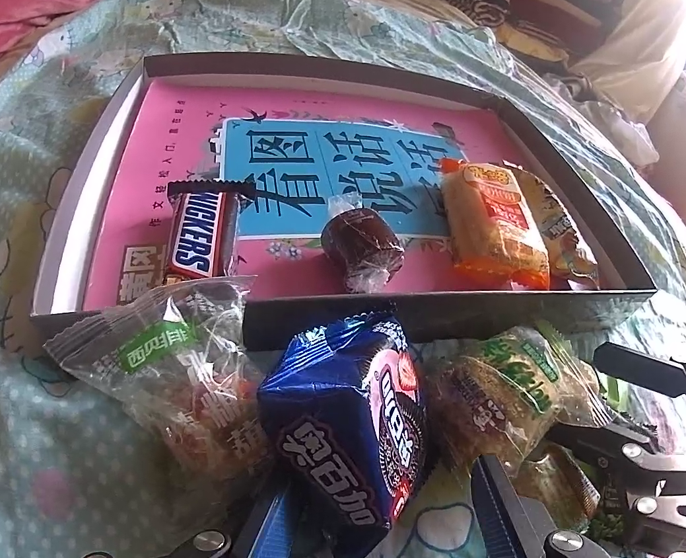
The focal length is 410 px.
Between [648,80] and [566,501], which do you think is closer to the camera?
[566,501]

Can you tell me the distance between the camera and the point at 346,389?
0.286ft

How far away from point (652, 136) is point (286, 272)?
188.9cm

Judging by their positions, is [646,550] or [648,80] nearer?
[646,550]

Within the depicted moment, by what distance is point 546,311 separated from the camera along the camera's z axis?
17.0 cm

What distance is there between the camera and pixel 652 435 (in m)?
0.160

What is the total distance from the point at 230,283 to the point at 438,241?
12.3cm

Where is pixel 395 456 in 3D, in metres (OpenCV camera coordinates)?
(0.013, 0.045, 0.096)

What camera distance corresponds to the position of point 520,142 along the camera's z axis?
30.8 cm

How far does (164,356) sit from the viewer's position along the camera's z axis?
0.313ft

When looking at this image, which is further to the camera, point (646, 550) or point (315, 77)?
point (315, 77)

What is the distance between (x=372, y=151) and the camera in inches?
9.91

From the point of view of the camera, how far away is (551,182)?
0.912 ft

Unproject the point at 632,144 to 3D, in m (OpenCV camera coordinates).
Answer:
(0.956, -0.520, 1.094)

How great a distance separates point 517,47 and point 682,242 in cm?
141.1

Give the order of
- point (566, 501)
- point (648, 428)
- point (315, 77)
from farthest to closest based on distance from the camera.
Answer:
point (315, 77) > point (648, 428) > point (566, 501)

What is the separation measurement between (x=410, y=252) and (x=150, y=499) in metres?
0.154

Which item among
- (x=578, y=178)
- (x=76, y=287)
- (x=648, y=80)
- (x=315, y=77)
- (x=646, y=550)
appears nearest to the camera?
(x=646, y=550)

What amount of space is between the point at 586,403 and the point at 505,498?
7.9cm

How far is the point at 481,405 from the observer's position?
0.413 feet

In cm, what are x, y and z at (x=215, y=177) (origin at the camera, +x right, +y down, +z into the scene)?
(-6.8, -5.5, 20.6)

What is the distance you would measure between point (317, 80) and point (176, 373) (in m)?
0.263

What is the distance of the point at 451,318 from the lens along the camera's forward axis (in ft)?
0.511
